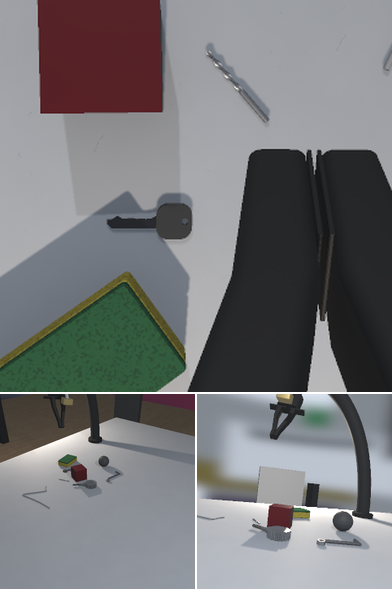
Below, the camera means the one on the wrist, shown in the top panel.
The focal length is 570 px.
fingertip plane to the sponge seen at <88, 360>: 4 inches
the key seen at <163, 221> depth estimate: 13 inches
the cube seen at <100, 54> horizontal side vs hand: left
gripper tip distance to the drill bit: 10 inches
the cube seen at <100, 54> along-axis offset from the fingertips: 7 inches
left/right shift for the sponge seen at <88, 360>: left by 4 inches
